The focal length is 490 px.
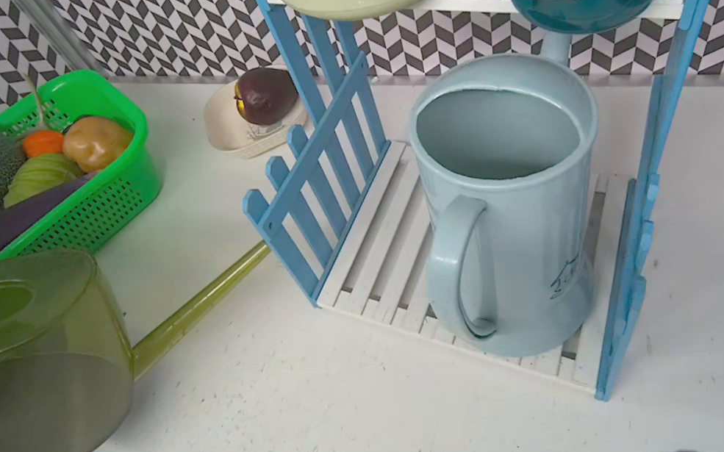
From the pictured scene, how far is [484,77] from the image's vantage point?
0.303 m

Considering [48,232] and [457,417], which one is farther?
[48,232]

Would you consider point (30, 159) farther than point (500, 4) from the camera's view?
Yes

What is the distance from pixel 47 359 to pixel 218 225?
0.275 metres

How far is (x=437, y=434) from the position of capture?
42.9 cm

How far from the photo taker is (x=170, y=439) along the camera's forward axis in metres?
0.473

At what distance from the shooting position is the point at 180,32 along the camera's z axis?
734mm

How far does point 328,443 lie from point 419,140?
27.0 centimetres

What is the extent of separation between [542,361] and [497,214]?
8.01 inches

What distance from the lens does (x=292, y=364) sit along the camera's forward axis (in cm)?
48.6

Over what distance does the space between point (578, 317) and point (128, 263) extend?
19.31 inches

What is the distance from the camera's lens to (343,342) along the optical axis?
0.489m

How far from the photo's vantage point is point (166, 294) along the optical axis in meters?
0.560

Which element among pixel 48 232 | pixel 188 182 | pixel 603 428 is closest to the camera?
pixel 603 428

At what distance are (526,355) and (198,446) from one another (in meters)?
0.301

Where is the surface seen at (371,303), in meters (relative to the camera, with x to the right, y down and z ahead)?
(0.010, 0.070, 0.500)

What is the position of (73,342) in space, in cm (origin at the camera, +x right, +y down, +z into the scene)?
(-20.2, 7.5, 35.0)

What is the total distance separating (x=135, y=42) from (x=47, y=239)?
0.364m

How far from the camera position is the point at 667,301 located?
0.447 meters

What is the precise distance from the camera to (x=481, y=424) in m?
0.426

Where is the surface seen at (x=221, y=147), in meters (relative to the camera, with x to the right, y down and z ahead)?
(-0.188, -0.100, 0.657)

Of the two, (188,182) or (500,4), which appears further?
(188,182)

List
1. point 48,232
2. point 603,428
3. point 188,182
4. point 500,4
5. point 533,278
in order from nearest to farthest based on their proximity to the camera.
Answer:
point 500,4 → point 533,278 → point 603,428 → point 48,232 → point 188,182
